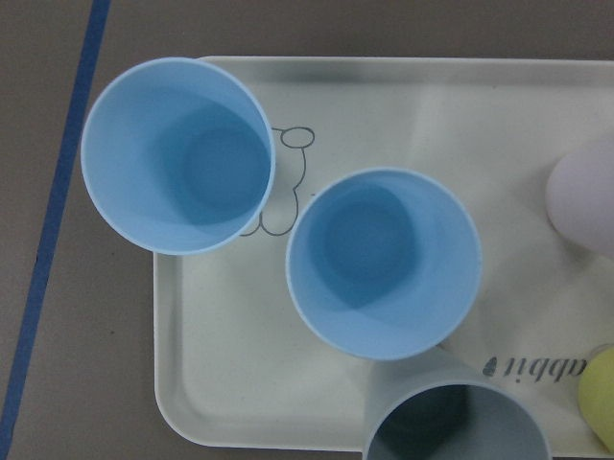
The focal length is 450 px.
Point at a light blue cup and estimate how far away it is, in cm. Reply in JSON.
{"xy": [177, 148], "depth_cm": 24.4}
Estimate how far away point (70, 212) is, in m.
0.26
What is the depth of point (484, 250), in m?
0.26
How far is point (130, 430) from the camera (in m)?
0.27
